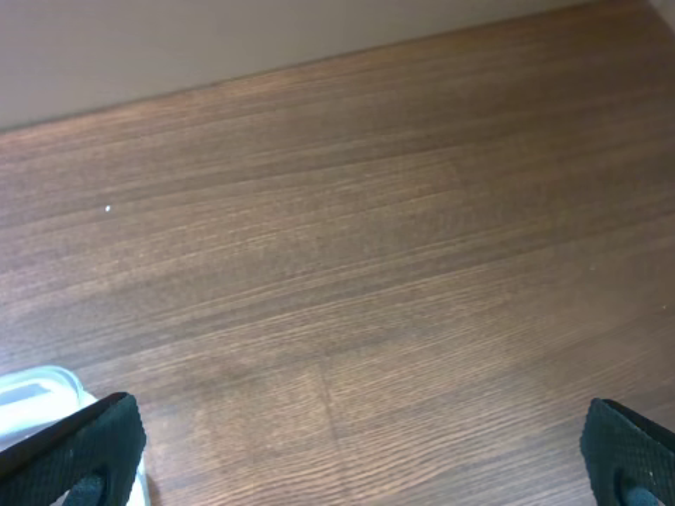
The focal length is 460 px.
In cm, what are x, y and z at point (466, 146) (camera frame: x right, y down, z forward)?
(12.3, -10.1, 42.6)

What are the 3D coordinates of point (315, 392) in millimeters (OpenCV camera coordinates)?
(-15, 103, 339)

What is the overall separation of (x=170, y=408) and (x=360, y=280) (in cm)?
17.0

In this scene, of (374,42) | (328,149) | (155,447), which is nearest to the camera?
(155,447)

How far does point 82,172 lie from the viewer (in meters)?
0.408

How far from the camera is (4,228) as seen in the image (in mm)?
387

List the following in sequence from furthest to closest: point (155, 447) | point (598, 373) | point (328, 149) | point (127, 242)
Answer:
point (328, 149)
point (127, 242)
point (598, 373)
point (155, 447)

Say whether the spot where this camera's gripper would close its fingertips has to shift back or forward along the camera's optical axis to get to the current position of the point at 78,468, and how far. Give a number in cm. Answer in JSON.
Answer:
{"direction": "back", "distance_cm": 1.8}

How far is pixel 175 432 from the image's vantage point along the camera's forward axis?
327 mm

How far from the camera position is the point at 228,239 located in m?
0.386

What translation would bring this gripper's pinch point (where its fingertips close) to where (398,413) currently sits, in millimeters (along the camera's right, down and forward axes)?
(41, 84, 239)

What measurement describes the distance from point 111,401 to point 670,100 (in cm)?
56.9

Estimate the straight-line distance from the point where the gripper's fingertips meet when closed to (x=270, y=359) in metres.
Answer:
0.263

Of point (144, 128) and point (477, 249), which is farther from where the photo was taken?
point (144, 128)

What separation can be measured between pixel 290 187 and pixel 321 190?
2.7cm

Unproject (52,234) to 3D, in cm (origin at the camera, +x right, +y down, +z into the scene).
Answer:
(-23.3, -1.6, 38.5)

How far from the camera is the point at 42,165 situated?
41.0cm

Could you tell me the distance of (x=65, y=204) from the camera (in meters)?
0.395

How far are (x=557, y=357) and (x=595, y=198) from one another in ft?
0.520

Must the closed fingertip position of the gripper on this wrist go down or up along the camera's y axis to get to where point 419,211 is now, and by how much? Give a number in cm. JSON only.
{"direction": "up", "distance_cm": 7.1}

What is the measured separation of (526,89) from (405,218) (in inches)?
7.96

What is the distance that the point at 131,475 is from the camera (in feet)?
0.308

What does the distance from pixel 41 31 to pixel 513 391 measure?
449 millimetres

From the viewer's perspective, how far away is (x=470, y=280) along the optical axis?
1.229 ft

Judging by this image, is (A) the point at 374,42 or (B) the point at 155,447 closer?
(B) the point at 155,447

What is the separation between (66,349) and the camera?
0.349 metres

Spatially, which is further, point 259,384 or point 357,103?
point 357,103
